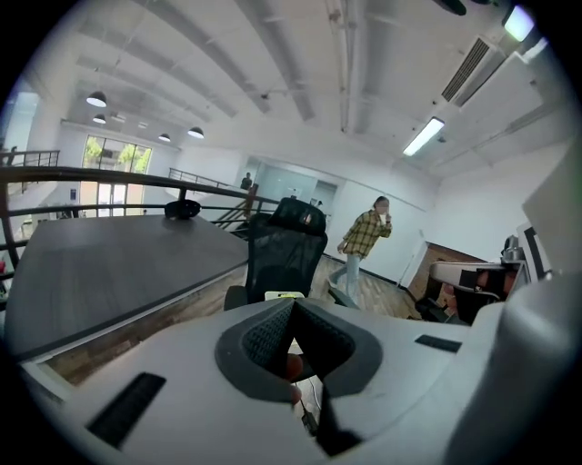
How far does pixel column 213, row 192 lie from the point of view of this shot, in feet? Number only. 4.3
distance from camera to pixel column 419, row 216, in feet? Number only. 9.5
Work out which of pixel column 333, row 275 and pixel column 186, row 300 is closer to the camera. pixel column 186, row 300
Tell me the distance from the viewpoint to pixel column 296, row 279. [feet] Number only. 2.8
